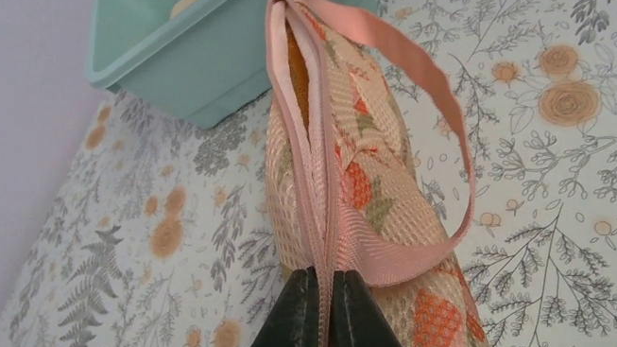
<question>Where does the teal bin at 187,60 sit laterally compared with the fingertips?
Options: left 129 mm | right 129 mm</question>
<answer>left 129 mm</answer>
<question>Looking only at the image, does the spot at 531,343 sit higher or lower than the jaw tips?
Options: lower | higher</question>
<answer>lower</answer>
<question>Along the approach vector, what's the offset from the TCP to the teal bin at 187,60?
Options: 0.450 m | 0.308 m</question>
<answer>0.308 m</answer>
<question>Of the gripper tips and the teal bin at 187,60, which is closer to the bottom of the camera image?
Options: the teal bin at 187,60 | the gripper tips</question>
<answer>the gripper tips</answer>
